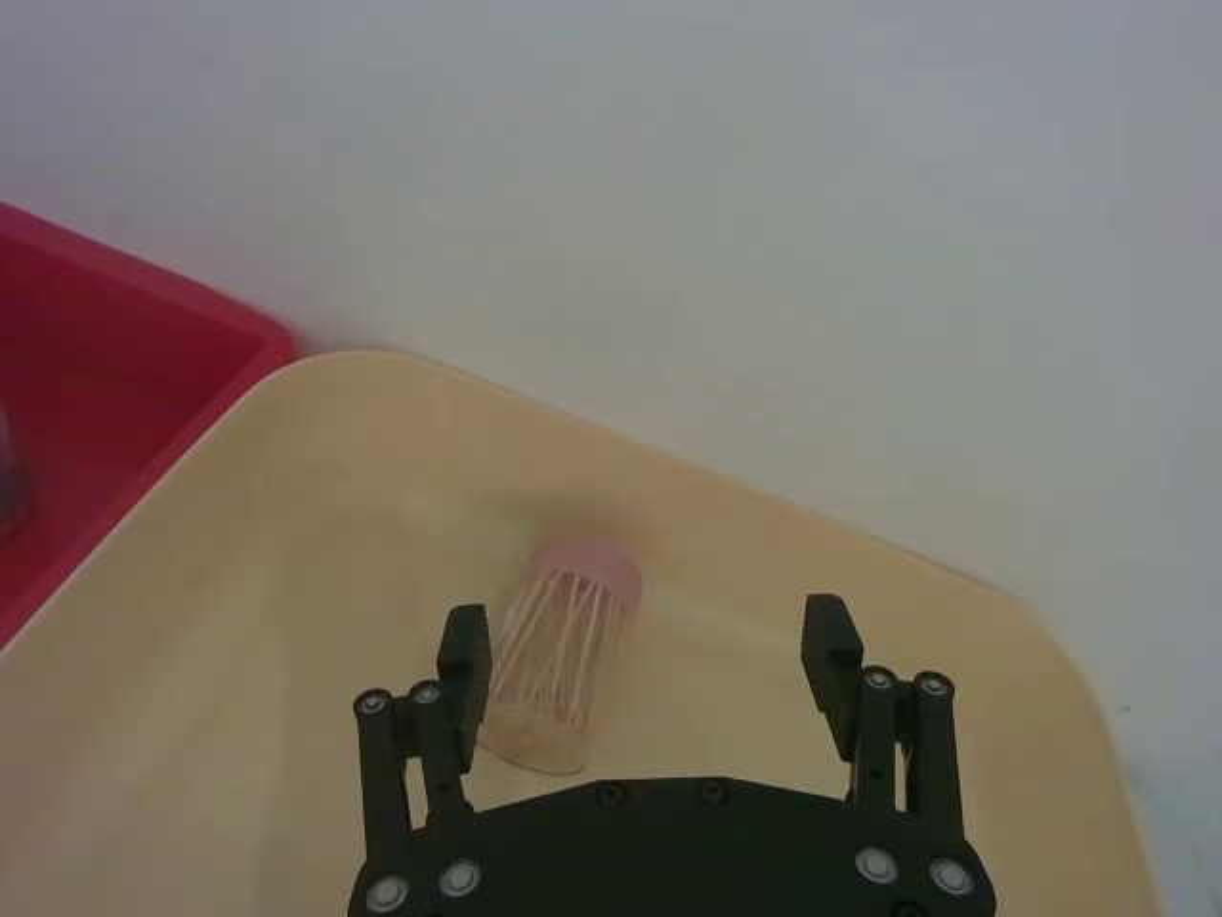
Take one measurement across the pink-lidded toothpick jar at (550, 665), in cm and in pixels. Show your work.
Physical span ≈ 9.0 cm
Endpoints: (518, 762), (594, 538)
Span in the image = √((594 − 518)² + (762 − 538)²) = 237 px
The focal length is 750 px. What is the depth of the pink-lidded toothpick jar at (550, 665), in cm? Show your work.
Depth = focal length × physical span ÷ span in the image = 750 × 9.0 ÷ 237 = 28.5 cm
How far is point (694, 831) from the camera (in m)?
0.102
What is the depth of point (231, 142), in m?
0.263
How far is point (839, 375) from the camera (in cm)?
25.6
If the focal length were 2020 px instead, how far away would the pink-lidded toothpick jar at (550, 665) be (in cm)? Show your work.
Depth = focal length × physical span ÷ span in the image = 2020 × 9.0 ÷ 237 = 76.7 cm
